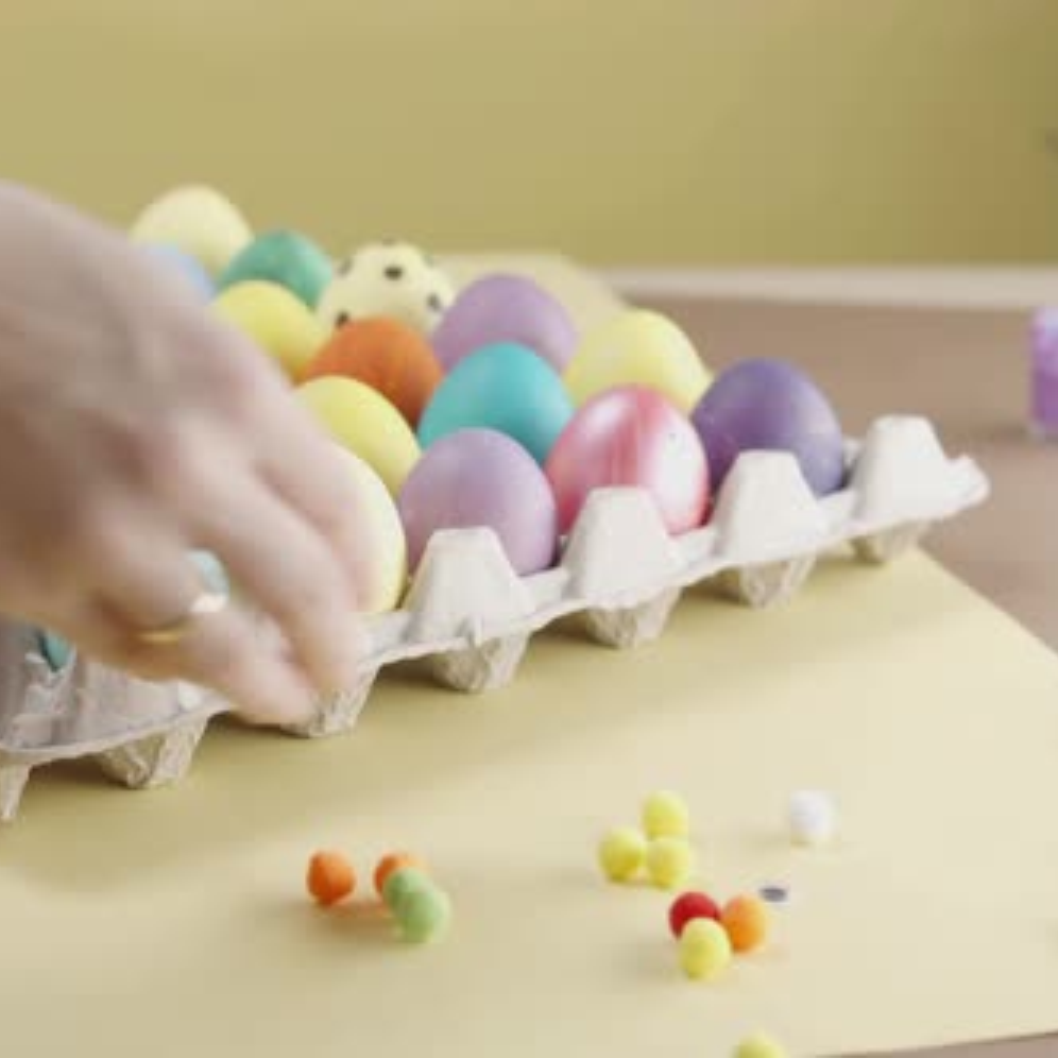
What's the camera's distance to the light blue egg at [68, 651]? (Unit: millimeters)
~962 mm.
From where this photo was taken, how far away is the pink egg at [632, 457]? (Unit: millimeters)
~1056 mm.
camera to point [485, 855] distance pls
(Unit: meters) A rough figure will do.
~0.93 m.
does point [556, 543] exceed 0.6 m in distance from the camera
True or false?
True.
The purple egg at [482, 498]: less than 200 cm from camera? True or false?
True.
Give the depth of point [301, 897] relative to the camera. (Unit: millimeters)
~910 mm.
